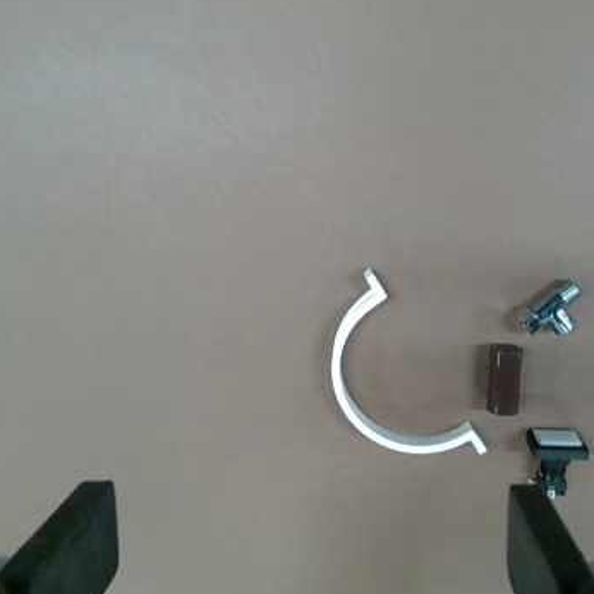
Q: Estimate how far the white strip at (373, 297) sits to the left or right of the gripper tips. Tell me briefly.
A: My estimate is 0.027m to the right.
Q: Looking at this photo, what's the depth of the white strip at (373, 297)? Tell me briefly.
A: The white strip at (373, 297) sits about 0.598m away.
